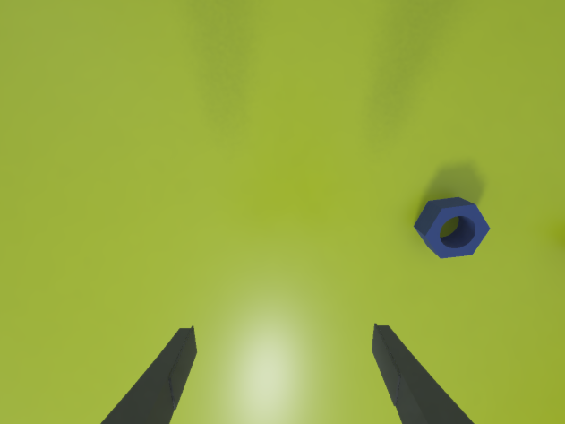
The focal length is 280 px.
- Measure the straight-line distance from the nut @ column 463, row 233 to the point at column 259, row 127. Answer in a sentence.
- The estimated distance from the point at column 259, row 127 to the nut @ column 463, row 233 is 16.9 centimeters.
- Measure the straight-line distance from the point at column 89, row 258 to the point at column 293, row 194. Answer in a sentence.
- The estimated distance from the point at column 293, row 194 to the point at column 89, row 258 is 18.0 centimeters.
- Measure the straight-line distance from the point at column 48, row 406 to the point at column 27, row 163. Answer in a sentence.
- The estimated distance from the point at column 27, row 163 to the point at column 48, row 406 is 25.5 centimeters.
- Measure the straight-line distance from the point at column 30, row 177 to the point at column 382, row 38. Answer in a sentence.
- The estimated distance from the point at column 382, row 38 to the point at column 30, row 177 is 27.3 centimeters.
- Distance of the nut @ column 463, row 233 from the lens? Answer in a sentence.
- The z-distance from the camera to the nut @ column 463, row 233 is 20.5 centimeters.
- Is the point at column 27, row 163 at less than 14 centimeters from the camera? Yes or no?
- no
- Which of the point at column 30, row 177 and the point at column 382, row 38 is the camera farther from? Answer in a sentence.
- In this photo, of the point at column 30, row 177 and the point at column 382, row 38, the more distant one is the point at column 30, row 177.
